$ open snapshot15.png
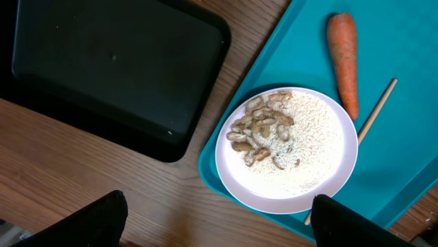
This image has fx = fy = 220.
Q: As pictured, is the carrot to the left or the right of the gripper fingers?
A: Right.
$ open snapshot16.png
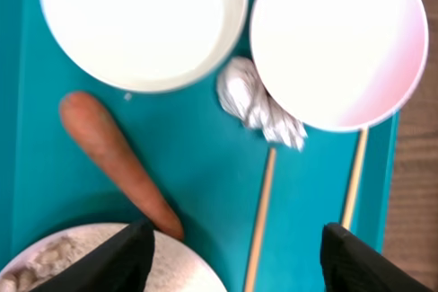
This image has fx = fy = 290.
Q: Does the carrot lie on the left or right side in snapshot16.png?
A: Left.
